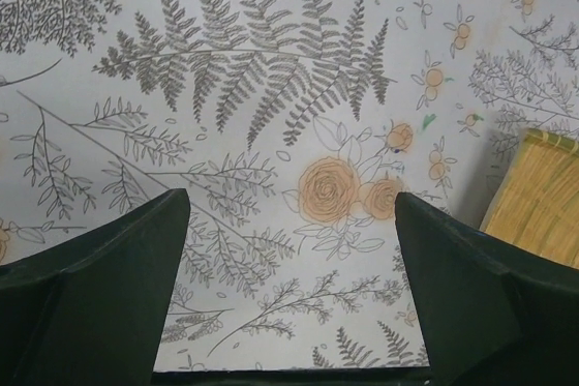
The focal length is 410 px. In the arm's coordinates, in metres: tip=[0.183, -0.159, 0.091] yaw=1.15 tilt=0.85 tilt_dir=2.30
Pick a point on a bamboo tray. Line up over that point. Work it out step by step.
Bamboo tray: at (571, 201)
Spot straight below the gripper: (234, 171)
Offset right in the picture: about 0.252 m
Offset up in the picture: about -0.036 m
Picture right, in the arm's axes = (cos(yaw), sin(yaw)) = (cos(1.15), sin(1.15)) = (0.408, 0.913)
Picture up, in the arm's axes = (-sin(yaw), cos(yaw)) = (-0.913, 0.408)
Move = offset right * picture right + offset up * picture up = 0.252 * (0.408, 0.913) + (-0.036) * (-0.913, 0.408) = (0.136, 0.215) m
New position = tip + move = (0.183, -0.159) + (0.136, 0.215) = (0.319, 0.056) m
Length of the move = sqrt(0.136^2 + 0.215^2) = 0.254 m
Lined up before the move (within 0.02 m)? 0.254 >= 0.02, so no
